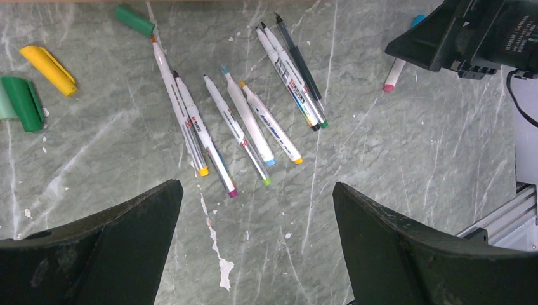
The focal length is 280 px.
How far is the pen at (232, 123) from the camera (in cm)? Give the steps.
Actual span ~ 13.0 cm
Opposite edges: (203, 76), (269, 184)
Span in pixels = sqrt((269 - 203)**2 + (184 - 76)**2) = 127 px
Distance = focal length * actual span / span in pixels = 280 * 13.0 / 127 = 28.7 cm
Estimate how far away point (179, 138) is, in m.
0.264
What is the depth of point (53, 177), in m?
0.224
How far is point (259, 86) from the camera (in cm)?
29.4
